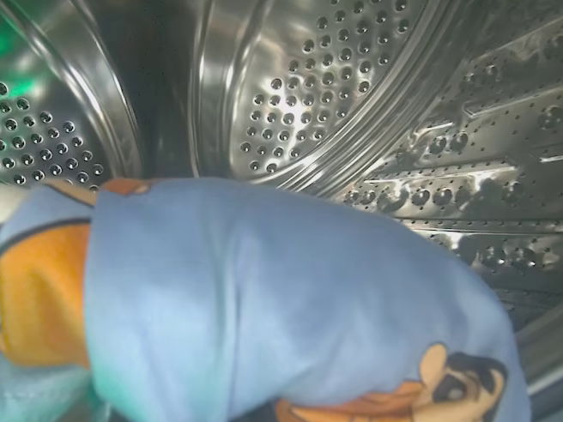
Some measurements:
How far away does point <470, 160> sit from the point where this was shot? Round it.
13in.
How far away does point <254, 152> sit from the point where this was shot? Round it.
14in.
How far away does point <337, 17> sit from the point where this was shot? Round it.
13in.
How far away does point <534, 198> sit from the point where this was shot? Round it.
11in.
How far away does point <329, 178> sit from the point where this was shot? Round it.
15in.
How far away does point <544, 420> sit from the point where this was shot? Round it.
6in.
